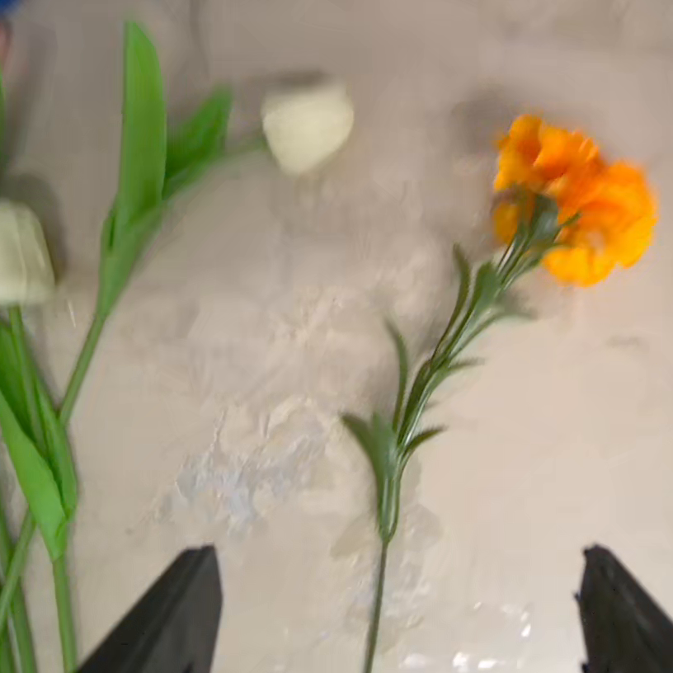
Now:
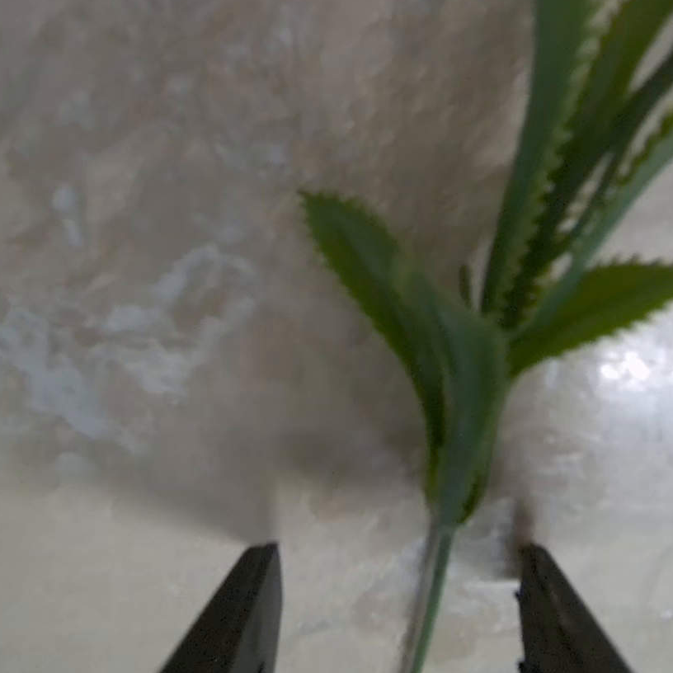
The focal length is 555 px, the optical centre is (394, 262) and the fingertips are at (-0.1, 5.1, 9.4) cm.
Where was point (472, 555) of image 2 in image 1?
[396, 575]
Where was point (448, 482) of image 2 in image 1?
[385, 521]
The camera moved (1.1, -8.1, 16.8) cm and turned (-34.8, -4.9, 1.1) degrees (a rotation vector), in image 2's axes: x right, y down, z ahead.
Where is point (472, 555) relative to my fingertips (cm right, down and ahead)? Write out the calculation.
Match in image 1: (396, 575)
Lens distortion: small
With the camera's turn undone = (396, 575) rotated by (34.8, 4.9, -1.1) degrees = (444, 210)
Shift in y = 210 − 555 = -345 px
Pixels from centre = 210 − 262 = -52 px
Depth = (focal length × move down − pixels from centre × move ahead) / shift = (555 × (-8.1) − (-52) × 16.8) / (-345) = (-4495.5 − (-873.6)) / (-345) = -3621.9 / (-345) = 10.5 cm
Right of the camera ≈ 1.5 cm
Down from the camera ≈ 5.2 cm
From the fingertips = (right, down, depth) − fingertips = (1.5, 5.2, 10.5) − (-0.1, 5.1, 9.4) = (1.6, 0.1, 1.1) cm
If I closed now, would that point be between the fingertips? maybe
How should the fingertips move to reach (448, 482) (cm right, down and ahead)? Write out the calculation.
Match in image 1: (385, 521)
Lens distortion: small, but non-square pixels can throw off triangulation
Depth ≈ 8.4 cm
Right of the camera ≈ 0.8 cm
Down from the camera ≈ 3.1 cm
From the fingertips = (right, down, depth) − fingertips = (0.8, 3.1, 8.4) − (-0.1, 5.1, 9.4) = (0.9, -2.0, -1.0) cm
If I closed now, would that point be between the fingertips? no
